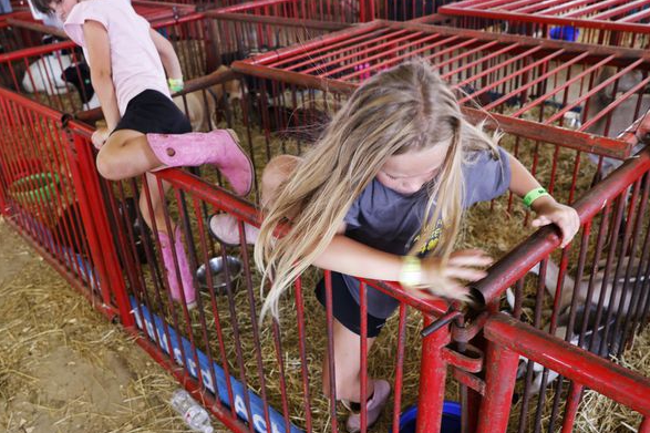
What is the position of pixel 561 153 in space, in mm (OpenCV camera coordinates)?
(2160, -576, 5127)

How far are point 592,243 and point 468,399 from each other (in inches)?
111

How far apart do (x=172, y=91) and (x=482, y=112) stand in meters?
1.92

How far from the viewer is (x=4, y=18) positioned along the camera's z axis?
573cm

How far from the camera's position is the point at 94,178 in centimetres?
270

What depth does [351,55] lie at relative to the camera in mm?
2904

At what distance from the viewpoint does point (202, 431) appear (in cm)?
255

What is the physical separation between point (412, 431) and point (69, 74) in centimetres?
571

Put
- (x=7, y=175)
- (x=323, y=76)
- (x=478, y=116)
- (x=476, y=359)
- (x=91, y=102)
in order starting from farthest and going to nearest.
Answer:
(x=91, y=102) > (x=7, y=175) > (x=323, y=76) > (x=478, y=116) > (x=476, y=359)

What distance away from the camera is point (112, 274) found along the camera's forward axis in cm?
298

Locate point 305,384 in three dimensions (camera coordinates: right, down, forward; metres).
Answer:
(-0.07, 0.57, 1.89)

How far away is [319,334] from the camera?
3.03 m

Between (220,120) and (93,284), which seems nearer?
(93,284)

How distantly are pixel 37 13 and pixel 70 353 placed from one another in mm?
1971

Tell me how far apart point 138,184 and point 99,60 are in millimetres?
1843

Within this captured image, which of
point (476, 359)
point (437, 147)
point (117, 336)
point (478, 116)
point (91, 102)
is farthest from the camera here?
point (91, 102)

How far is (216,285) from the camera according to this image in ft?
11.3

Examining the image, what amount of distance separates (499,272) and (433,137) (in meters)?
0.46

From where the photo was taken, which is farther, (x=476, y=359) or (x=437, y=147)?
(x=437, y=147)

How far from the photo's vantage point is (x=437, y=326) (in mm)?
1126

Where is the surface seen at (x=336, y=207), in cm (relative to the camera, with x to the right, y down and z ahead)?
(3, -3, 157)

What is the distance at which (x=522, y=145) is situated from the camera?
5162 mm

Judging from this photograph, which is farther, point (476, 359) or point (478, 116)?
point (478, 116)
